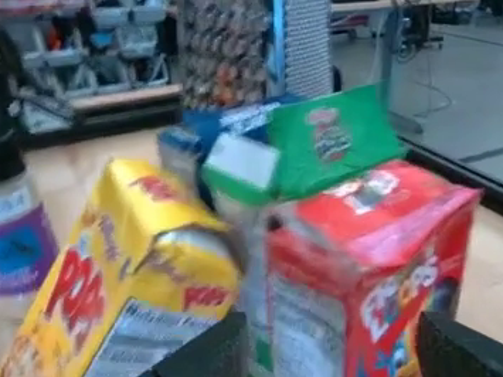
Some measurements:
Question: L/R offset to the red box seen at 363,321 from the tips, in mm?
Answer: 13 millimeters right.

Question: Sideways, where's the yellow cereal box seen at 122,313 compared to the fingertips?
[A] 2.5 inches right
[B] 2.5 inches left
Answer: B

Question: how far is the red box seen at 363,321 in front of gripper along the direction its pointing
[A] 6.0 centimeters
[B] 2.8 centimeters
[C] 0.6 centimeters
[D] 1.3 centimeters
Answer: B

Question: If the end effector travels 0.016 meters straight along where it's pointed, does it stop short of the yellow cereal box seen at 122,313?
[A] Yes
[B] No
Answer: A

